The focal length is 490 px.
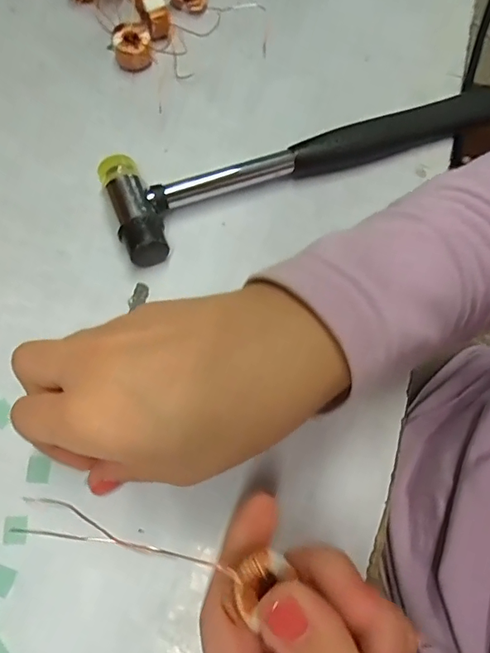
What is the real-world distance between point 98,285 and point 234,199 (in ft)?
0.295

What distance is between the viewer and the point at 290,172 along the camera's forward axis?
0.284m

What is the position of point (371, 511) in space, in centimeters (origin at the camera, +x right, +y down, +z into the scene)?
(6.0, 8.8, 22.6)

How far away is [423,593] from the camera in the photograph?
0.930 feet

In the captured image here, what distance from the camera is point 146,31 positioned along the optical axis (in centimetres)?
30.8

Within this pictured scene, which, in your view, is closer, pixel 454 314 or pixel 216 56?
pixel 454 314

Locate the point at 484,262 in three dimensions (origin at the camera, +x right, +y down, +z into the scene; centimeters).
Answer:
(9.1, -2.4, 18.9)

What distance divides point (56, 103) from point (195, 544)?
0.271m

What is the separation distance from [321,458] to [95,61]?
0.926ft

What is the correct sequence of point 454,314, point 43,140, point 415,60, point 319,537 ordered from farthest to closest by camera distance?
point 415,60, point 43,140, point 319,537, point 454,314

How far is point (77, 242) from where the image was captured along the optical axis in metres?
0.268

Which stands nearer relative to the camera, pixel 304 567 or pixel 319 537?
pixel 304 567

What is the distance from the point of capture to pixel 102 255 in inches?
10.42

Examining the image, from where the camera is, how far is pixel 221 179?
26.9 cm

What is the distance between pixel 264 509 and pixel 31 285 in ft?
0.578

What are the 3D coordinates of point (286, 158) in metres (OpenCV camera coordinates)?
(0.023, -0.093, 0.279)

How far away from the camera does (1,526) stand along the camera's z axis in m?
0.215

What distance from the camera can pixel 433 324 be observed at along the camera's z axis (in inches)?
7.11

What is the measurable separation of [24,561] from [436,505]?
0.787 feet

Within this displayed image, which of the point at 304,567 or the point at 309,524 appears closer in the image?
the point at 304,567

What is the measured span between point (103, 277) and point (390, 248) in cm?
15.2

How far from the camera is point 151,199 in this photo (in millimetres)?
263

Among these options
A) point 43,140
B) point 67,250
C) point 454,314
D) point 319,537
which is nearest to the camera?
point 454,314
